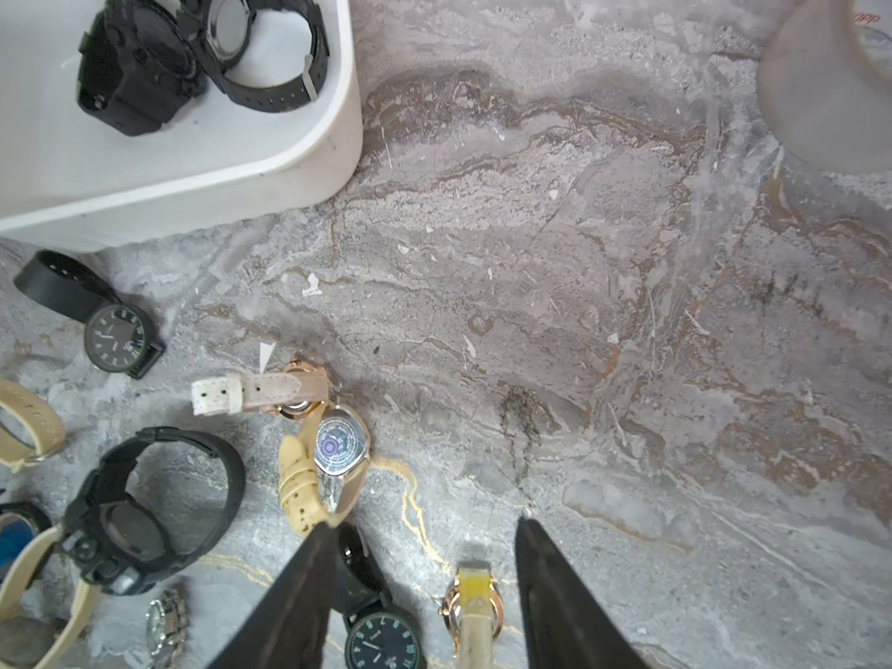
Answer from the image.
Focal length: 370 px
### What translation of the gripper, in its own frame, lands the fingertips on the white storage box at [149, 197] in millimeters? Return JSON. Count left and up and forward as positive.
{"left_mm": 137, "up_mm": 61, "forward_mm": 125}

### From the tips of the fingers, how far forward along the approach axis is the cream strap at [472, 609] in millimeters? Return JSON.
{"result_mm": 53}

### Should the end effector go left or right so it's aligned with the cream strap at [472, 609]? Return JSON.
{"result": "right"}

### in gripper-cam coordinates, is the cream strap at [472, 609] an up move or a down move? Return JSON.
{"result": "down"}

